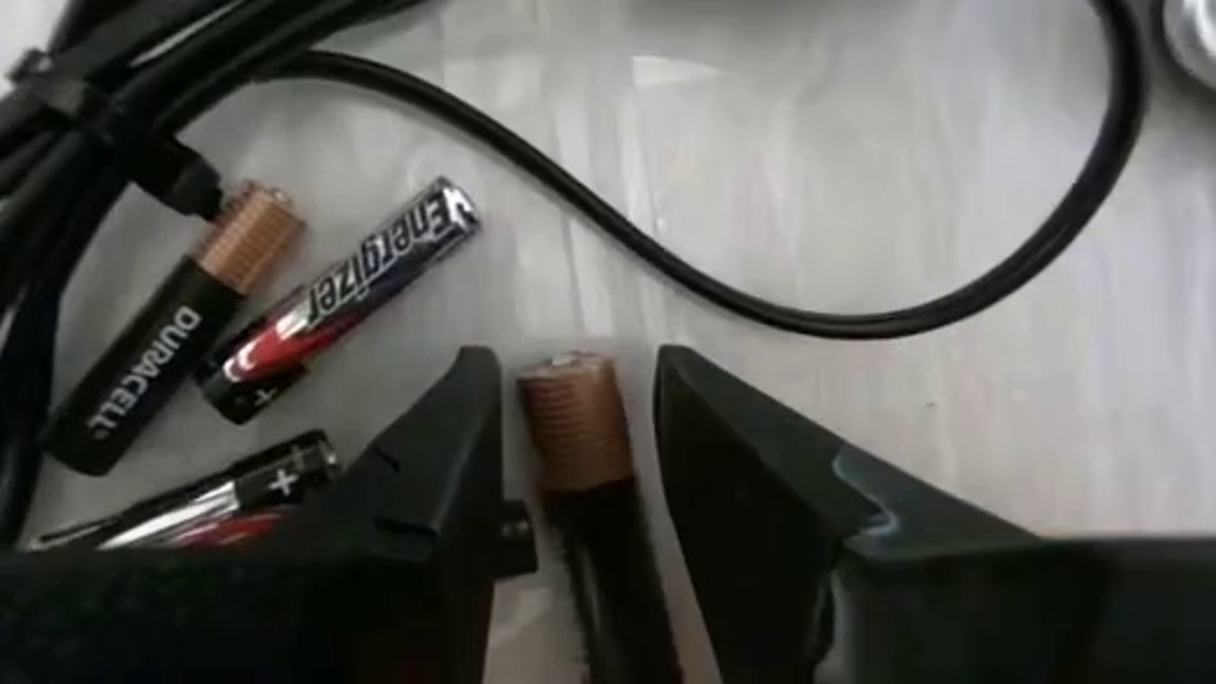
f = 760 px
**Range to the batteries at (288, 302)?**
roughly 10.2 centimeters

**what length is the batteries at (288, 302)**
roughly 4.4 centimeters

